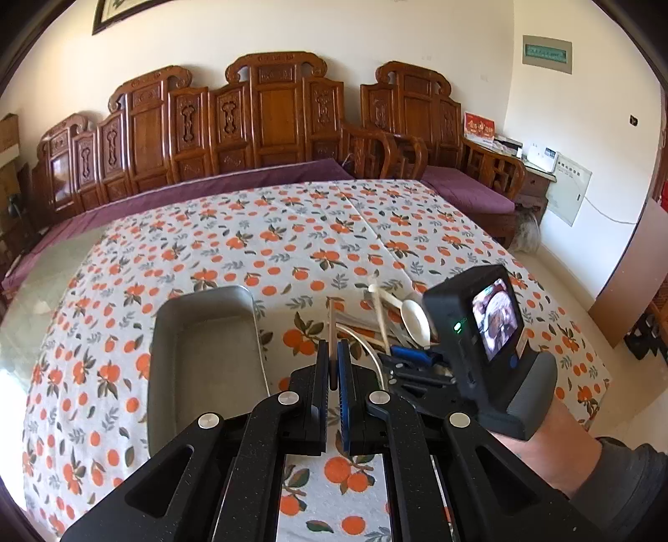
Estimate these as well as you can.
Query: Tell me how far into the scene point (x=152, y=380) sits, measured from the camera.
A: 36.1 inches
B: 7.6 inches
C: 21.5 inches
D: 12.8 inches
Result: B
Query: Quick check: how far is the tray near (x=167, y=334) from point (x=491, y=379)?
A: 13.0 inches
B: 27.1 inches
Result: A
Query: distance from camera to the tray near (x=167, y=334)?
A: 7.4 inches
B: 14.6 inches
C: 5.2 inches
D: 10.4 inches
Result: D
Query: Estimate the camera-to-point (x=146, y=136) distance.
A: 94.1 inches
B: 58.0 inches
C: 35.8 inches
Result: C
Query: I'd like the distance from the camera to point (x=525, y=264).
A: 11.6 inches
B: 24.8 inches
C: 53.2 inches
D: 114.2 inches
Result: C
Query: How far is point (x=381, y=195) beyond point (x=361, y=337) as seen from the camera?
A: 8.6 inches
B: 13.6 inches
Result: B
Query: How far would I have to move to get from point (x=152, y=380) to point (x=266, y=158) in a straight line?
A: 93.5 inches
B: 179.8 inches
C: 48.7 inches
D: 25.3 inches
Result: C
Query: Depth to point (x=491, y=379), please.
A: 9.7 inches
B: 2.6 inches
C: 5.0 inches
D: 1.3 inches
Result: C
